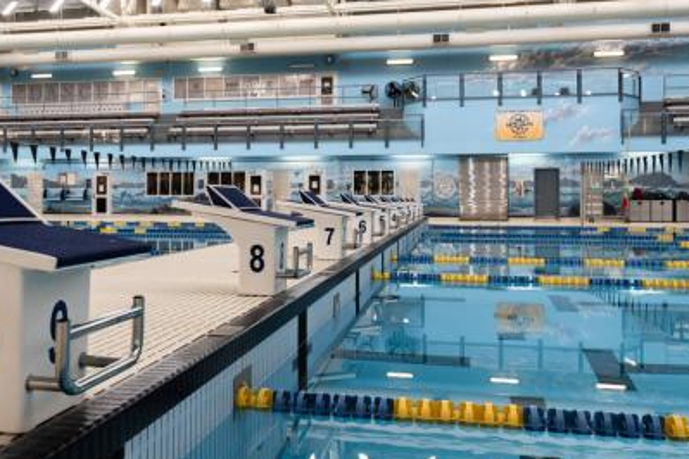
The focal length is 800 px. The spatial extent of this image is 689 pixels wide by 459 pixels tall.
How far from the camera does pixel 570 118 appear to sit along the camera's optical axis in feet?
76.7

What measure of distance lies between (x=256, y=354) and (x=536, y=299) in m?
5.58

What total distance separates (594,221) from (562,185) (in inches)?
70.4

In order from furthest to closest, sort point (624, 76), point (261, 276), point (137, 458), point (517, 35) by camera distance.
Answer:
1. point (624, 76)
2. point (517, 35)
3. point (261, 276)
4. point (137, 458)

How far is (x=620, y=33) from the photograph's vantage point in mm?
20265

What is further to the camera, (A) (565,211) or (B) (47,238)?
(A) (565,211)

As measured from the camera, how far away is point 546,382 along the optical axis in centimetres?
548

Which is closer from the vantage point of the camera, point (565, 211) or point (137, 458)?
point (137, 458)

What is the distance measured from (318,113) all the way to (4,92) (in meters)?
11.6

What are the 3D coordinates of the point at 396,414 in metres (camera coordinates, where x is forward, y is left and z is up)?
(4.41, -0.27, -1.00)

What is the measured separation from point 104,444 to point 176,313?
2.45m

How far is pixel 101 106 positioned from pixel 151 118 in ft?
7.20

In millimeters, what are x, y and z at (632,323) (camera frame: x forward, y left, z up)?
(7959, -2746, -892)

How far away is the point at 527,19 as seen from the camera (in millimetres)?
17814

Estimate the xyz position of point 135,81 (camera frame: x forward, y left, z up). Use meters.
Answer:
(26.97, 7.18, 5.07)

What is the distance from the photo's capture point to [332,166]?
26.1m

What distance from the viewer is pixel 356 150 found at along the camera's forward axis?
23.8m

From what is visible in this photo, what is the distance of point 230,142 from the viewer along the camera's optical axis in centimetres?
2433

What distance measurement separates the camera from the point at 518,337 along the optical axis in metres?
7.18

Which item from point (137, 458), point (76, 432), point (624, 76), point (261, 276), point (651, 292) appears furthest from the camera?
point (624, 76)

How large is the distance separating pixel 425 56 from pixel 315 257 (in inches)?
682

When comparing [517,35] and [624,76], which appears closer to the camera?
[517,35]

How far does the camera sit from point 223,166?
26.7 metres
